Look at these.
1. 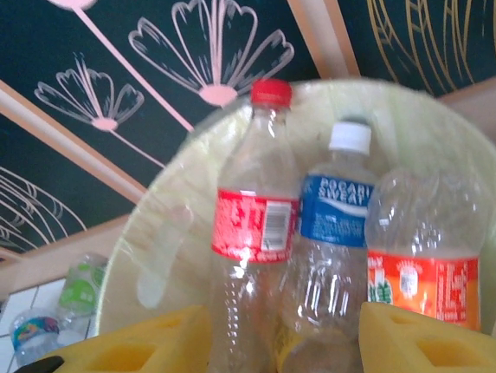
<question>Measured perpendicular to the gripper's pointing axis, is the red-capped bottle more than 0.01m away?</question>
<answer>yes</answer>
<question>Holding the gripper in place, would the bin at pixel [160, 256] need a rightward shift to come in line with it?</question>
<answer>yes</answer>
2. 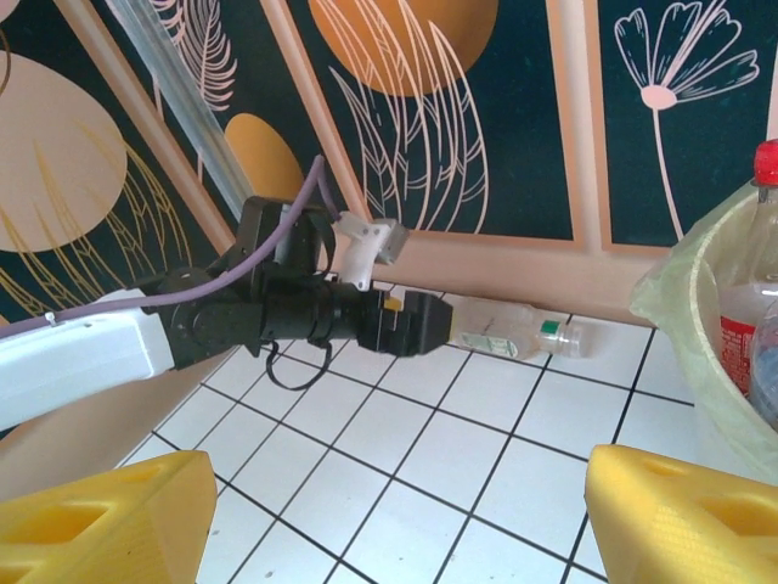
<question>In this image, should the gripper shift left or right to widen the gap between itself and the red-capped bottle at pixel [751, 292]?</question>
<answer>left</answer>
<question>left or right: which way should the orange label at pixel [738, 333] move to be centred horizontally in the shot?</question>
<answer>left</answer>
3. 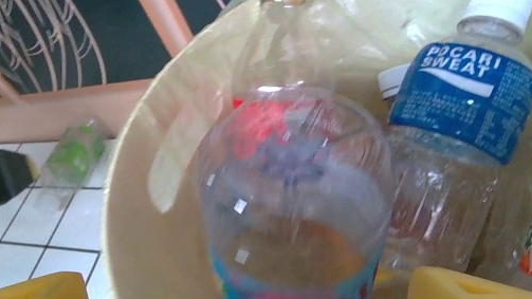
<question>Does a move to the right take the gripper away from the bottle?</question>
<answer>no</answer>
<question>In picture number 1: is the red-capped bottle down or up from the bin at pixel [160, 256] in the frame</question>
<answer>up</answer>
